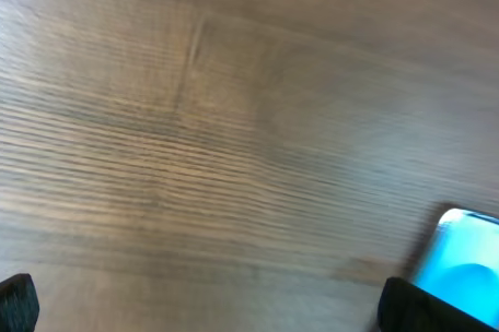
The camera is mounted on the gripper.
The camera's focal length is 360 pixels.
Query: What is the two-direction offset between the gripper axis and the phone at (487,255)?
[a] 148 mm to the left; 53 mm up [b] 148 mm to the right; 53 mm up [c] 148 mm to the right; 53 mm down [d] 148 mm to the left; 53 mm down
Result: c
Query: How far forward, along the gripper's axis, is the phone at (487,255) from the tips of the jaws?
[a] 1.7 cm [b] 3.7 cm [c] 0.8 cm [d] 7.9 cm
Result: d
